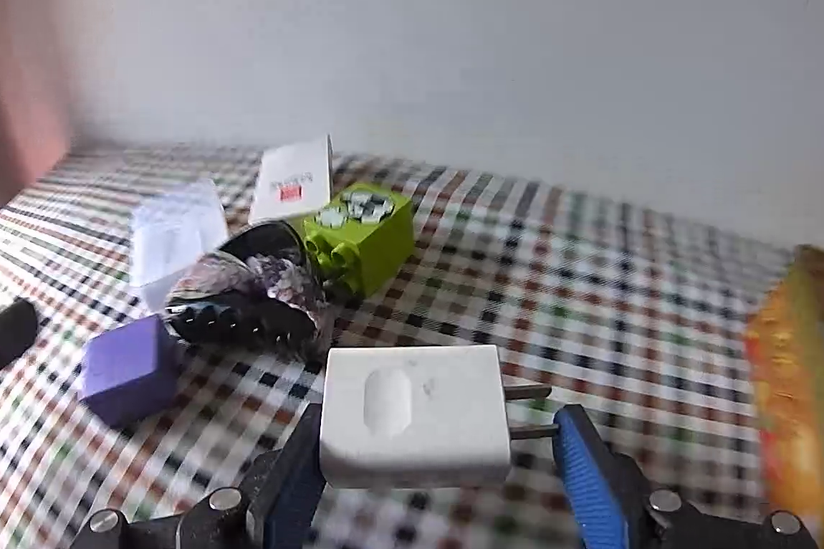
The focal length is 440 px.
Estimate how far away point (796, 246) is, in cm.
21.7
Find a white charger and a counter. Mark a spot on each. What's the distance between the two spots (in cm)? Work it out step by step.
White charger: at (414, 414), depth ≈ 10.2 cm
Counter: at (617, 307), depth ≈ 18.9 cm
Gap in the image plane ≈ 8.9 cm
Depth gap = 18.9 - 10.2 = 8.7 cm
Distance = √(gap in the image plane² + depth gap²) = √(8.9² + 8.7²) = 12.4 cm
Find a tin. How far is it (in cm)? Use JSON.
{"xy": [796, 378], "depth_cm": 11.7}
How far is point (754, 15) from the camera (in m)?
0.14
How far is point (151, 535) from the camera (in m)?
0.06
